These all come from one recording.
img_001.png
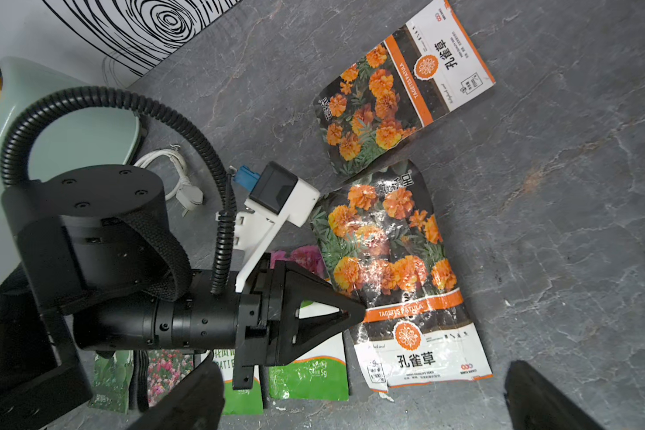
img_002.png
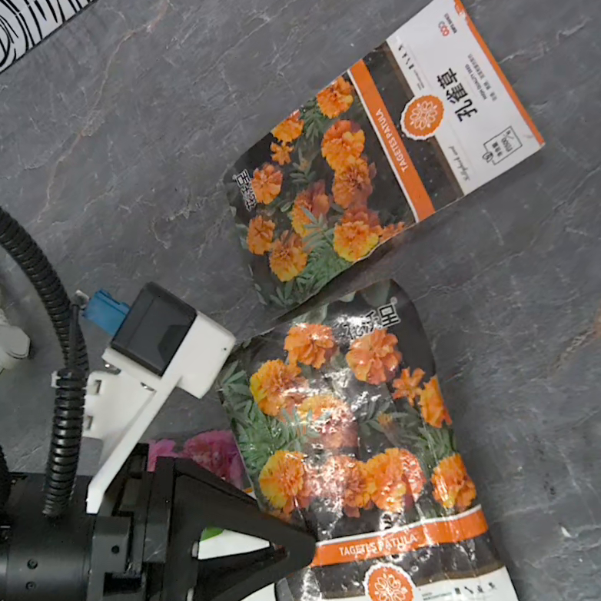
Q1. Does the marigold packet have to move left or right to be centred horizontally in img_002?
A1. left

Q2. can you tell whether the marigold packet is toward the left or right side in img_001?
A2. right

